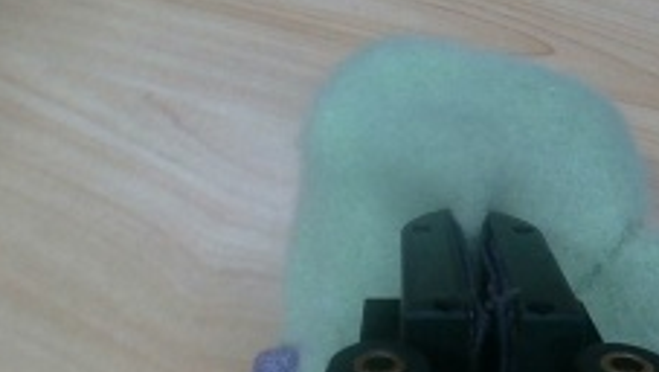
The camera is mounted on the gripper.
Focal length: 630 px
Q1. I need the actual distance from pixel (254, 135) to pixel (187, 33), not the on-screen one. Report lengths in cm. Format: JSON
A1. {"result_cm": 5.0}

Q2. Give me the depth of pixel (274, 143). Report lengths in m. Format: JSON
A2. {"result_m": 0.207}

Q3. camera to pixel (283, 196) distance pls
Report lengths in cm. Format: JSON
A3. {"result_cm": 19.9}

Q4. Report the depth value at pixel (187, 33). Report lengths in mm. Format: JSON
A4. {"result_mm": 233}

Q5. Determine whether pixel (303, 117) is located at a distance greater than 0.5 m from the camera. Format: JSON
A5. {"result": false}

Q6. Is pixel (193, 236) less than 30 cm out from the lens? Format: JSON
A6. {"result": true}

